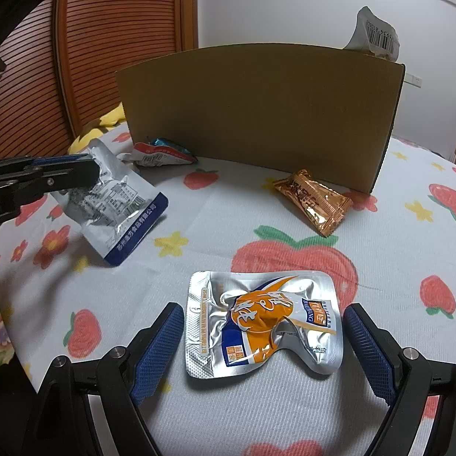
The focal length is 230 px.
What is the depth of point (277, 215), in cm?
17.1
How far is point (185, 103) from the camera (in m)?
0.185
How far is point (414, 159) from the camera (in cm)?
25.4
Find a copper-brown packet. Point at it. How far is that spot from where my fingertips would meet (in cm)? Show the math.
Where the fingertips would meet: at (264, 307), depth: about 12.9 cm
Copper-brown packet: at (313, 199), depth: about 16.3 cm
Forward = object depth - fingertip depth = 16.3 - 12.9 = 3.4 cm
Right of the fingertips: about 3.6 cm
Down from the fingertips: about -7.0 cm
Straight-line distance = sqrt(forward^2 + right^2 + down^2) = sqrt(3.4^2 + 3.6^2 + (-7.0)^2) = 8.6 cm
